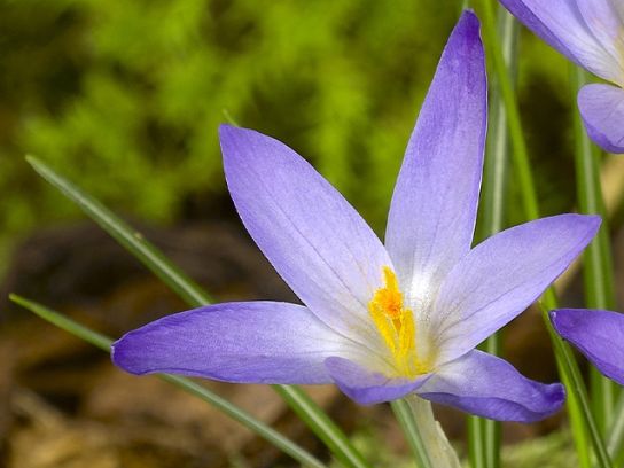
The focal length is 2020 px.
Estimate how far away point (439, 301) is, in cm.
21.5
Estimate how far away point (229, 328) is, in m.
0.203
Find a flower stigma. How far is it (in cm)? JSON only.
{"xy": [396, 326], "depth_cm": 20.9}
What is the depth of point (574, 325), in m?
0.201
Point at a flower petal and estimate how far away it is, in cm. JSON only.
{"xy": [442, 168], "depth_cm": 21.7}
